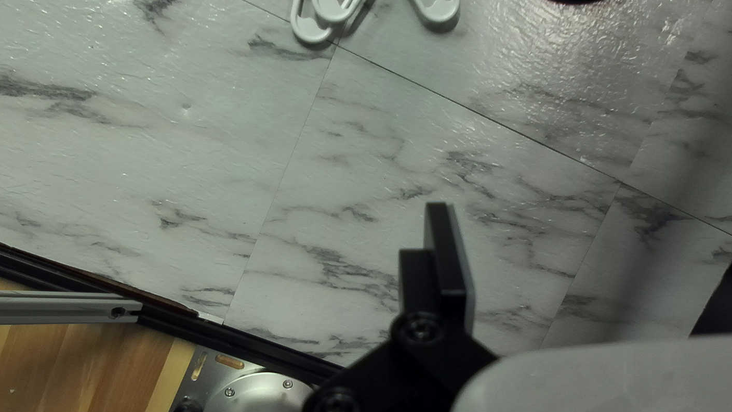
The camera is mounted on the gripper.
1. What's the camera's distance to pixel column 141, row 386? Reply in plain English.
From the lens, pixel column 141, row 386 is about 530 millimeters away.
2. Pixel column 178, row 29 or pixel column 697, row 349, which one's closer? Reply in plain English.
Checking pixel column 697, row 349 against pixel column 178, row 29, the one with less depth is pixel column 697, row 349.
3. Estimate the camera's range to pixel column 469, row 193. Reply in plain English.
Pixel column 469, row 193 sits 534 millimeters from the camera.
4. How far does the camera sit from pixel column 531, row 144? Reply in plain English.
Pixel column 531, row 144 appears at a camera distance of 534 millimeters.
5. Guess how far pixel column 550, row 229 is from the lens. Reply in plain English.
From the lens, pixel column 550, row 229 is about 552 millimeters away.
6. Say how far pixel column 564, row 132 is from pixel column 141, row 386. Reply in plain English.
Measured in 3D, the distance from pixel column 564, row 132 to pixel column 141, row 386 is 477 millimeters.
